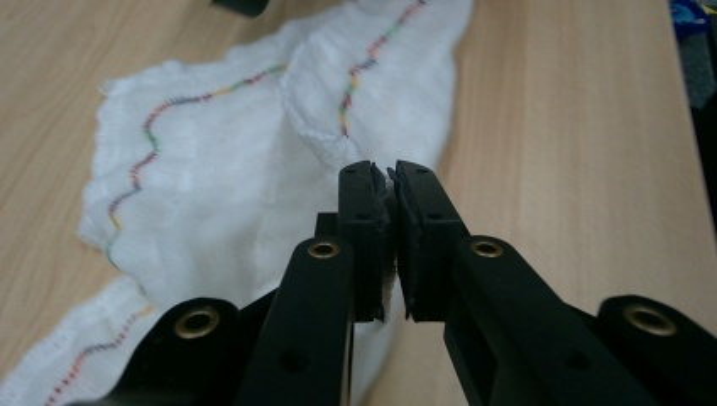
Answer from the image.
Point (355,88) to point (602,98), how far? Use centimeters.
13.2cm
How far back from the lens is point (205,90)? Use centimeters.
20.9cm
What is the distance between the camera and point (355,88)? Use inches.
7.4in
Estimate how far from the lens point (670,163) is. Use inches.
6.9in
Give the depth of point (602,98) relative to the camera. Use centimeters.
19.4cm
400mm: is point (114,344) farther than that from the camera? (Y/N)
N
